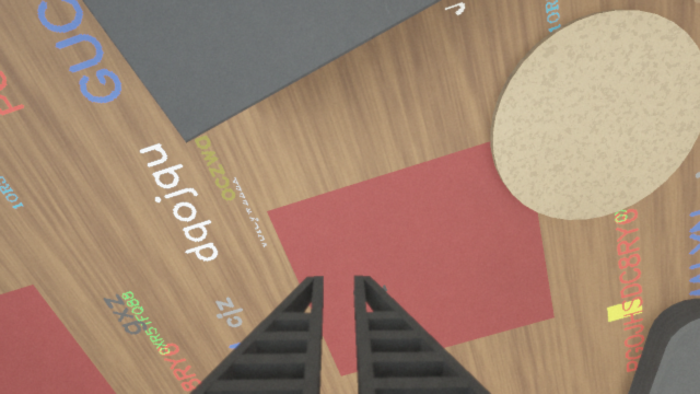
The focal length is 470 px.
From the fingertips, how far forward (along the gripper axis) is the coaster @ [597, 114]? Give it in centimeters. Round it. Answer: 11 cm
What is the fingertip distance to pixel [499, 7]? Give it in centimeters. Round it. Answer: 14 cm
Does the TCP fall short of pixel [555, 211] after 8 cm along its heading? True or false? Answer: True
What translation, sideways and vertical only, points the jaws at the coaster? Give it in centimeters. Round it. Answer: Right 12 cm and up 1 cm
